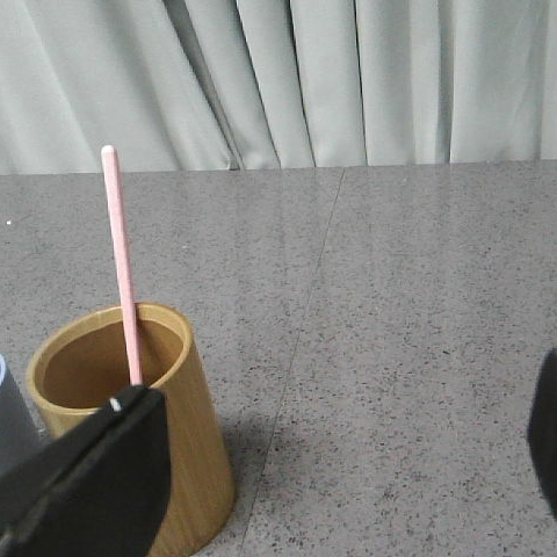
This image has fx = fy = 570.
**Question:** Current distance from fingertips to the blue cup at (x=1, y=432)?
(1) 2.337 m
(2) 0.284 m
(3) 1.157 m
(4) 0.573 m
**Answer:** 2

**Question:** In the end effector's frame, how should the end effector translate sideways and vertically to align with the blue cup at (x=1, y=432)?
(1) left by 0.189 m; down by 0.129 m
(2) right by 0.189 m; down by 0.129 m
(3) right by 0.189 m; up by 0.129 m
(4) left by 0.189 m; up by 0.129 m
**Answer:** 1

